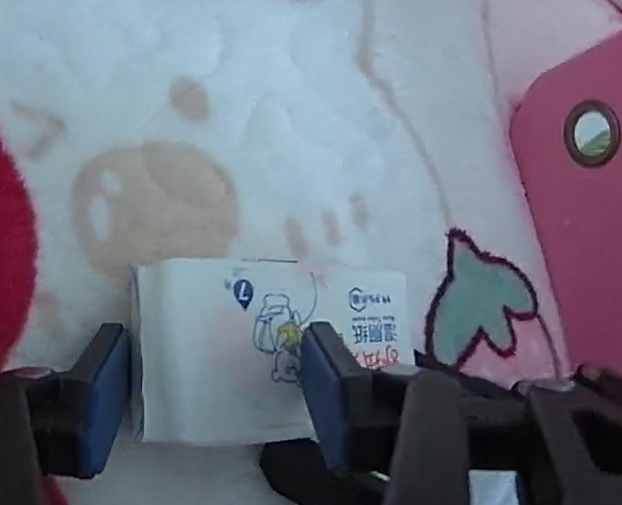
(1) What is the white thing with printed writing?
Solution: It is a small packet that appears to hold wet toilet tissues.
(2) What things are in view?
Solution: Gripper, white packet, patterned soft fabric, pink object with a metal-rimmed hole
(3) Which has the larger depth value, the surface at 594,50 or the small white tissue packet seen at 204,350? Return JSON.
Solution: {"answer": "surface at 594,50"}
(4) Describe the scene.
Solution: A dark gripper with blue pads is positioned around a white packet with blue and red printing. The packet lies on a soft, pale fabric with cartoon-like designs. A pink object with a metal-rimmed hole is at the right, and something red shows at the left edge.
